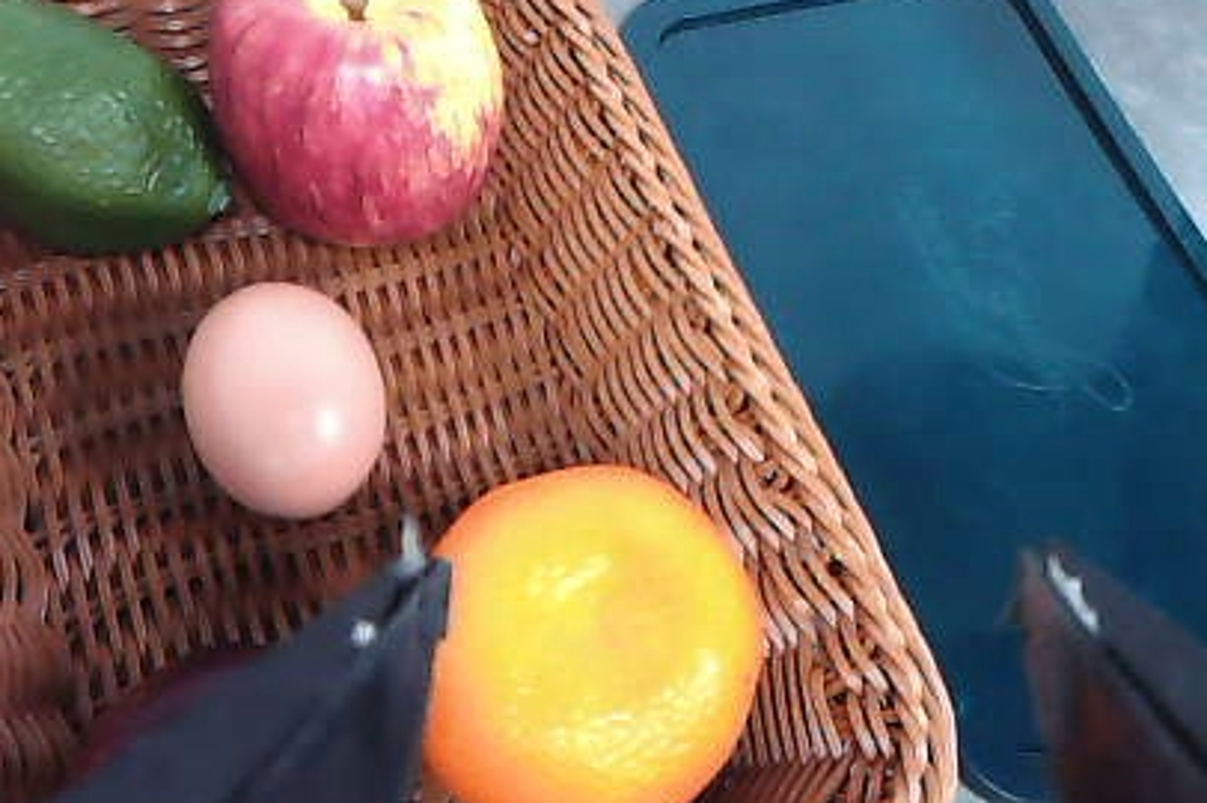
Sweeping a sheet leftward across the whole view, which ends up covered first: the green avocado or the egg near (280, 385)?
the egg
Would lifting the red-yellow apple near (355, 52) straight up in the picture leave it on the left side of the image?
yes
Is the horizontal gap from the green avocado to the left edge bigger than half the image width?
no
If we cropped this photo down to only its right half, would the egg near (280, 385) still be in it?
no
